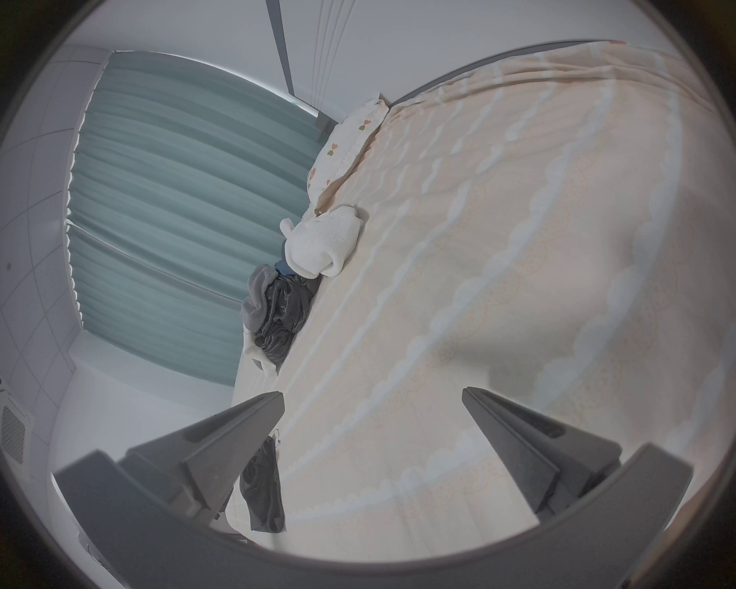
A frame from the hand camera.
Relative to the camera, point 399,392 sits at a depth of 0.152m.
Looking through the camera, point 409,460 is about 0.118m away.
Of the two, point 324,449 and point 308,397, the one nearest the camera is point 324,449.
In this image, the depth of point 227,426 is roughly 0.051m.
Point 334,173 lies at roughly 0.564m from the camera.
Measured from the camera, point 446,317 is 0.141m away.
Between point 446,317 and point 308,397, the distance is 0.251m.
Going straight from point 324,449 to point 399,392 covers 0.144m.
